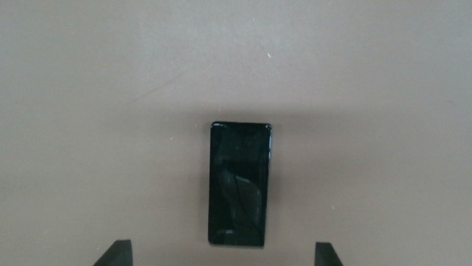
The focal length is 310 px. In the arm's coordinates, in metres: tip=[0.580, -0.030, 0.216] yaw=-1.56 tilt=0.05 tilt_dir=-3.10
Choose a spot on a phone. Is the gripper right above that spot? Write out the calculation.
Phone: at (240, 145)
Where the gripper would land: (235, 158)
Gap right in the picture ≈ 0.006 m
Gap up in the picture ≈ 0.016 m
Picture right, in the arm's axes = (cos(yaw), sin(yaw)) = (cos(-1.56), sin(-1.56)) = (0.011, -1.000)
Picture up, in the arm's axes = (-sin(yaw), cos(yaw)) = (1.000, 0.011)
Move = gap right × picture right + gap up × picture up = 0.006 × (0.011, -1.000) + 0.016 × (1.000, 0.011) = (0.016, -0.006) m
New position = tip + move = (0.580, -0.030) + (0.016, -0.006) = (0.596, -0.036) m
Length of the move = √(0.016² + (-0.006)²) = 0.017 m
Lined up (within 0.02 m)? 0.017 < 0.02, so yes
